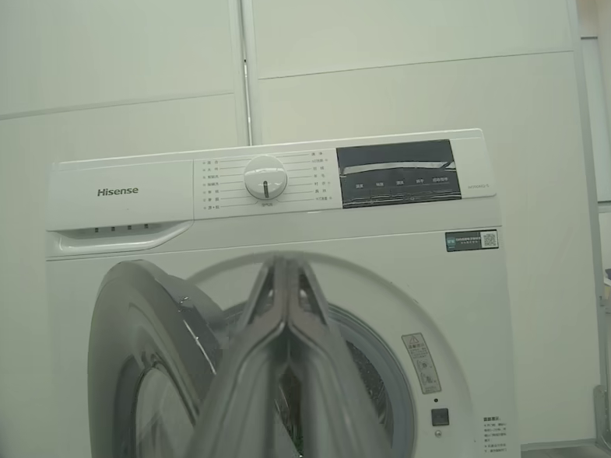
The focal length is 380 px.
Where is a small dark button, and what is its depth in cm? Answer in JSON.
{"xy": [439, 413], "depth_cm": 43.8}
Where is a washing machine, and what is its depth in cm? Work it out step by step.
Location: (173, 224)
Edge pixels: (51, 336), (509, 306)
Span in pixels = √((509 − 51)² + (336 − 306)²) = 459 px
Physical span ≈ 53.1 cm
Depth = focal length × physical span / span in pixels = 380 × 53.1 / 459 = 44.0 cm
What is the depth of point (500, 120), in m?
0.965
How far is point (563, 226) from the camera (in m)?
0.961
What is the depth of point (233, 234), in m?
0.444
